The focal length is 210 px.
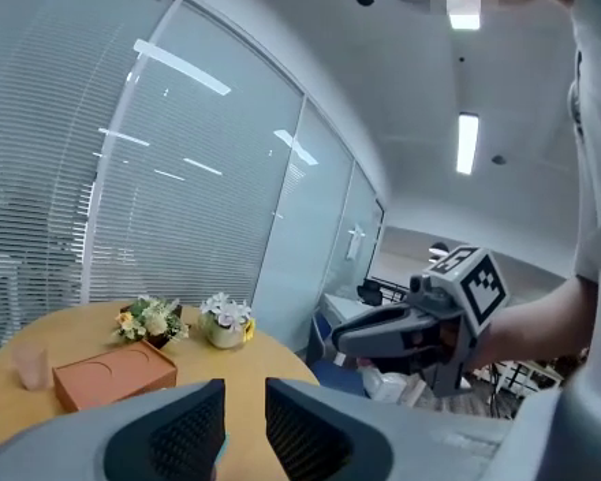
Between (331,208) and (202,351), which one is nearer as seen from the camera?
(202,351)

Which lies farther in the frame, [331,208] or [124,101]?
[331,208]

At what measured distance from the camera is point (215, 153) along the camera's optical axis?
107.1 cm

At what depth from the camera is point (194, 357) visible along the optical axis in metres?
0.524

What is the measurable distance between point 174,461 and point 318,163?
82.52 inches

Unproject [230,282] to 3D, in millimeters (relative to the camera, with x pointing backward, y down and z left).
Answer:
(-1307, 275, 468)

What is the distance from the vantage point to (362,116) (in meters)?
2.698

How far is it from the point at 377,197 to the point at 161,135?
3518 millimetres

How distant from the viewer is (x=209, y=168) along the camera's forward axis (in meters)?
1.058

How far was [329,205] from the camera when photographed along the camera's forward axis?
7.479 feet

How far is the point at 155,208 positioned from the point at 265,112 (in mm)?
979

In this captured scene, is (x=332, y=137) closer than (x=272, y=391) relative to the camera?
No

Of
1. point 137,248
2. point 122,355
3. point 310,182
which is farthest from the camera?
point 310,182

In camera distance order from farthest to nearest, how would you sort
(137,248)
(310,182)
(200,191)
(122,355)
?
(310,182) → (200,191) → (137,248) → (122,355)

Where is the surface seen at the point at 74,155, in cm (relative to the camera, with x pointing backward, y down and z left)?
(-50.6, -40.1, 85.2)

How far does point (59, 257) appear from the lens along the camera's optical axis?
1.592 ft

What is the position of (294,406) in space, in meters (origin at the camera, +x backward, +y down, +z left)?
(-0.070, 0.069, -0.001)

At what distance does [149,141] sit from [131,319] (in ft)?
2.664

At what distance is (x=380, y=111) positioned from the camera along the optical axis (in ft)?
9.772

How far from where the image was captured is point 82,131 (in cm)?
51.6

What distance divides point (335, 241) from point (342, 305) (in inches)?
31.21

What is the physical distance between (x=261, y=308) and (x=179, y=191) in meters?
1.125

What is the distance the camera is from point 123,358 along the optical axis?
30.8 cm
